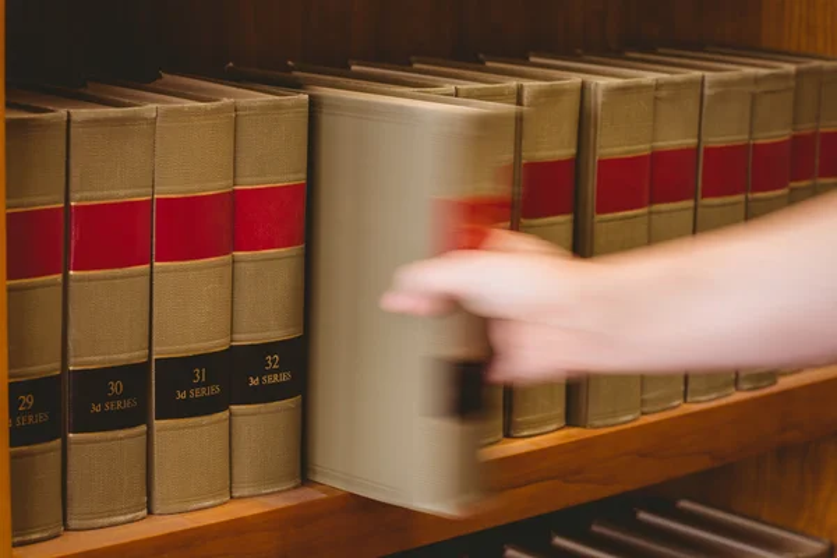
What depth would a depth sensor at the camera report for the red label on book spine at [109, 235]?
1.39m

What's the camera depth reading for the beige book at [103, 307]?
1.40m

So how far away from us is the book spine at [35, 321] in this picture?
1.38m

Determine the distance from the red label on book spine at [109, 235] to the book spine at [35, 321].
0.07m

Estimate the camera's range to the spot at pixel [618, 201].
1.67m

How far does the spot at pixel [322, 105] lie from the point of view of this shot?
1.47m

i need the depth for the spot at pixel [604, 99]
1.63m

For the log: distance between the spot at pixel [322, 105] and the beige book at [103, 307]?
0.20m

